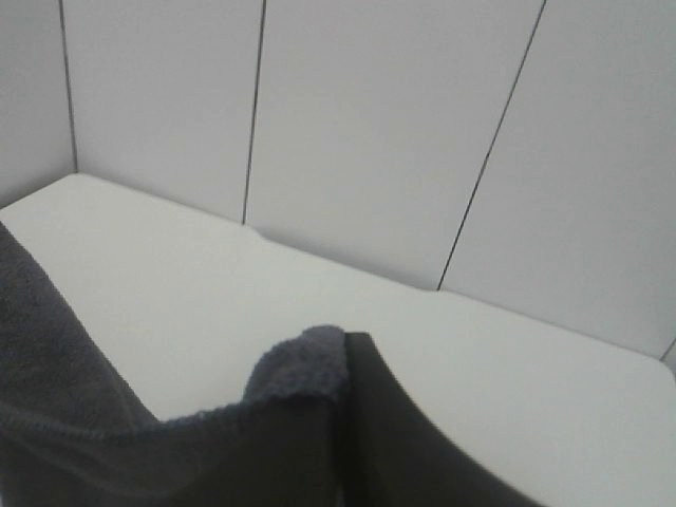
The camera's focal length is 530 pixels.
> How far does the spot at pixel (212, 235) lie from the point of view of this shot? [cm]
about 81.3 centimeters
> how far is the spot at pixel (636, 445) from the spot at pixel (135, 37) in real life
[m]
about 0.816 meters
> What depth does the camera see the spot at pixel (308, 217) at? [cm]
about 79.5 centimeters
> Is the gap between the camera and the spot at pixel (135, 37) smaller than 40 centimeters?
no
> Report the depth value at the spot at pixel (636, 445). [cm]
about 62.5 centimeters
